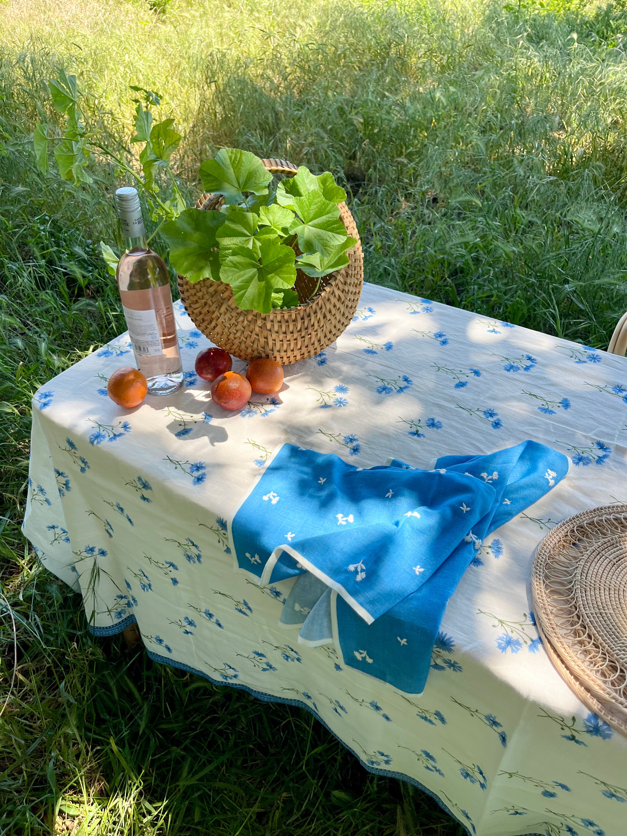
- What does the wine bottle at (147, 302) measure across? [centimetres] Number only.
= 6.9
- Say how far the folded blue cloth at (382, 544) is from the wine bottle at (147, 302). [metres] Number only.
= 0.470
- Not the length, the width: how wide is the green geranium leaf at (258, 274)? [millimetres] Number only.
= 93
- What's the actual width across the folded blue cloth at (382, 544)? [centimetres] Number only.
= 40.4
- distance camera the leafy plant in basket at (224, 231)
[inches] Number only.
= 45.0
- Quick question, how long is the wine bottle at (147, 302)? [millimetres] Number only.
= 294
